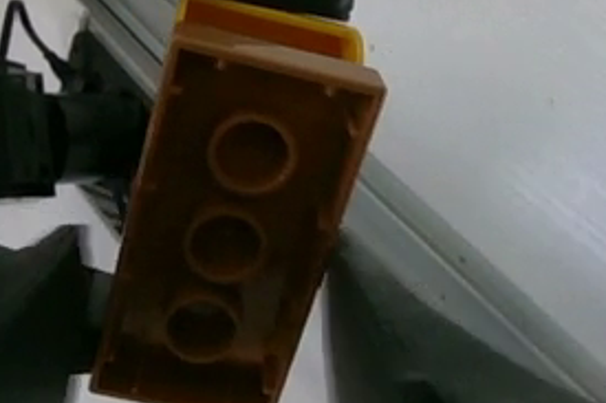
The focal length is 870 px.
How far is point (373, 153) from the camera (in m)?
0.439
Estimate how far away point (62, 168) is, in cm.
56.1
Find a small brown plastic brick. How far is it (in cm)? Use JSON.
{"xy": [263, 124], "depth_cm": 12.8}
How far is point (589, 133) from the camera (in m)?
0.343
